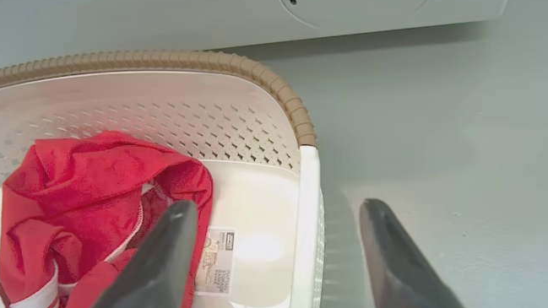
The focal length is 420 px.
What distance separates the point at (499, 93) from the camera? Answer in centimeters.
Around 26.8 cm.
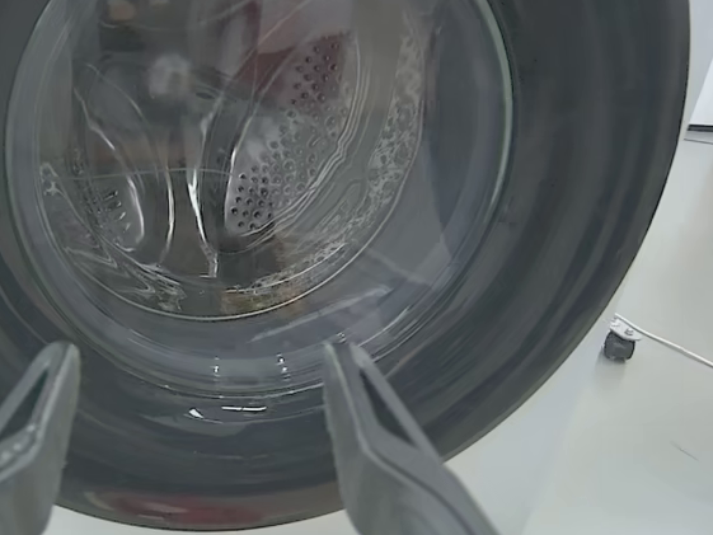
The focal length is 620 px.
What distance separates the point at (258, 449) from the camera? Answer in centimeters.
Around 39.5 cm.
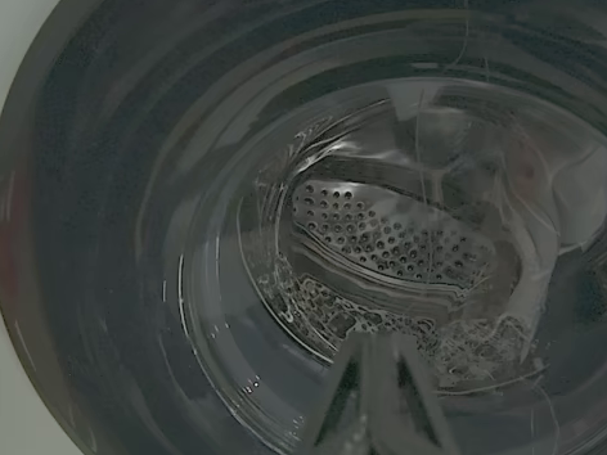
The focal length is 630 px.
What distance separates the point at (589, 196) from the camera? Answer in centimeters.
Around 31.2 cm.
